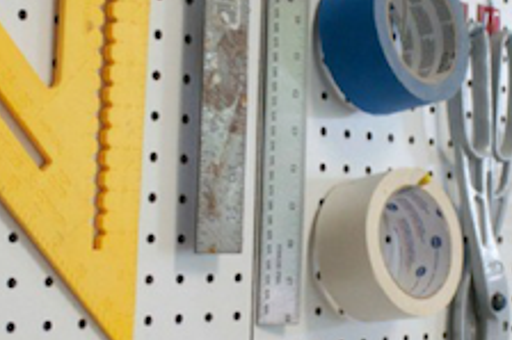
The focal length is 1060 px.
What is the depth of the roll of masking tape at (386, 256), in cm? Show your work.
Endpoints: (309, 250), (463, 250)
Real span ≈ 15.0 cm
Span in pixels = 463 − 309 = 154 px
Depth = focal length × real span / span in pixels = 1060 × 15.0 / 154 = 103.2 cm
